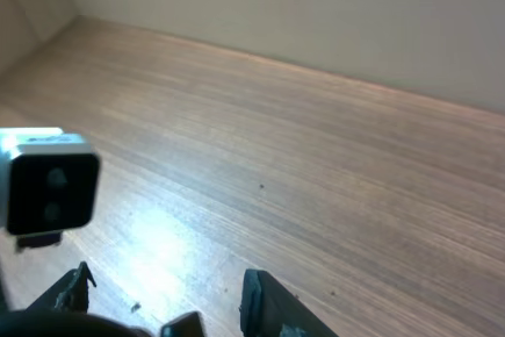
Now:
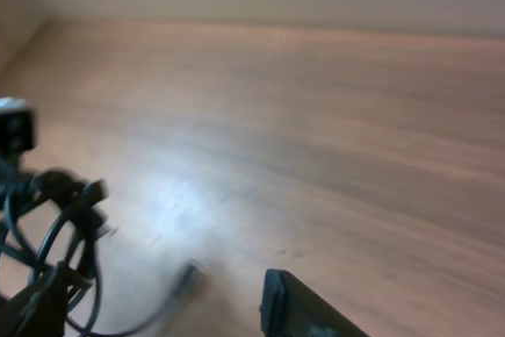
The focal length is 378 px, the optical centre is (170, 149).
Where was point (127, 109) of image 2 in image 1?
[167, 142]
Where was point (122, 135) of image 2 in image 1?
[159, 173]
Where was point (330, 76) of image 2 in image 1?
[443, 155]
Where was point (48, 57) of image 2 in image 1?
[74, 60]
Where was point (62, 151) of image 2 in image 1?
hidden
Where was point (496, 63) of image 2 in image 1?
out of view
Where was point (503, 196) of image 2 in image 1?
out of view
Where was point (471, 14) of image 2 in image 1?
out of view
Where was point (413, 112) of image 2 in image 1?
out of view
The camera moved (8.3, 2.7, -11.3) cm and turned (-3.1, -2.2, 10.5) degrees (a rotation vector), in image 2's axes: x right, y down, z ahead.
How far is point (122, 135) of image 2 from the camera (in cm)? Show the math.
Match in image 1: (159, 173)
Lens distortion: small
With the camera's turn undone = (159, 173) rotated by (3.1, 2.2, -10.5) degrees = (176, 153)
Disparity in x = 176 - 122 = 54 px
Pixels from centre = 176 - 170 = 6 px
Depth = (focal length · move right - pixels from centre · move ahead) / disparity = (378 · 8.3 - 6 · (-11.3)) / 54 = (3137.4 - (-67.8)) / 54 = 3205.2 / 54 = 59.4 cm
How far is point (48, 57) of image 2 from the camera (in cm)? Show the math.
Match in image 1: (74, 60)
Lens distortion: small
With the camera's turn undone = (74, 60) rotated by (3.1, 2.2, -10.5) degrees = (72, 57)
Disparity in x = 72 - 48 = 24 px
Pixels from centre = 72 - 170 = -98 px
Depth = (focal length · move right - pixels from centre · move ahead) / disparity = (378 · 8.3 - (-98) · (-11.3)) / 24 = (3137.4 - 1107.4) / 24 = 2030 / 24 = 84.6 cm
